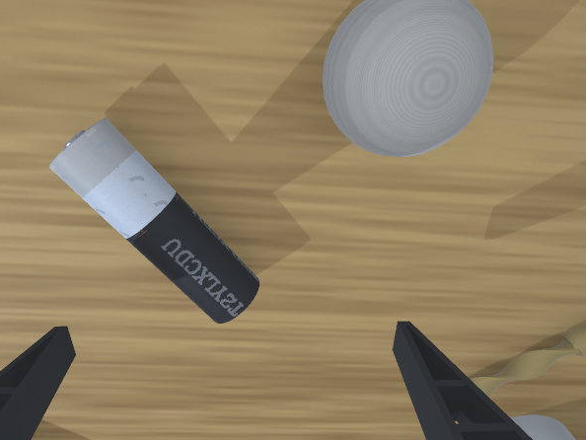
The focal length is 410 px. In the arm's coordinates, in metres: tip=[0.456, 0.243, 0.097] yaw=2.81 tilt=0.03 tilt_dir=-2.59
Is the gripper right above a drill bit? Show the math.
Drill bit: at (535, 362)
Going straight down, the gripper lands at: (237, 284)
Offset right in the image ≈ 0.120 m
Offset up in the image ≈ -0.037 m
Image right, in the arm's axes = (cos(yaw), sin(yaw)) = (cos(2.81), sin(2.81)) = (-0.946, 0.326)
Image up, in the arm's axes = (-sin(yaw), cos(yaw)) = (-0.326, -0.946)
Move = offset right · image right + offset up · image up = 0.120 · (-0.946, 0.326) + (-0.037) · (-0.326, -0.946) = (-0.101, 0.074) m
Target = tip + move = (0.456, 0.243) + (-0.101, 0.074) = (0.355, 0.317) m
Length of the move = √((-0.101)² + 0.074²) = 0.125 m
Lined up (within 0.02 m)? 0.125 ≥ 0.02, so no
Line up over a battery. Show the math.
Battery: at (156, 220)
Going straight down, the gripper lands at: (237, 284)
Offset right in the image ≈ -0.021 m
Offset up in the image ≈ 0.035 m
Image right, in the arm's axes = (cos(yaw), sin(yaw)) = (cos(2.81), sin(2.81)) = (-0.946, 0.326)
Image up, in the arm's axes = (-sin(yaw), cos(yaw)) = (-0.326, -0.946)
Move = offset right · image right + offset up · image up = -0.021 · (-0.946, 0.326) + 0.035 · (-0.326, -0.946) = (0.008, -0.040) m
Target = tip + move = (0.456, 0.243) + (0.008, -0.040) = (0.464, 0.203) m
Length of the move = √(0.008² + (-0.040)²) = 0.041 m
Already lined up (within 0.02 m)? 0.041 ≥ 0.02, so no
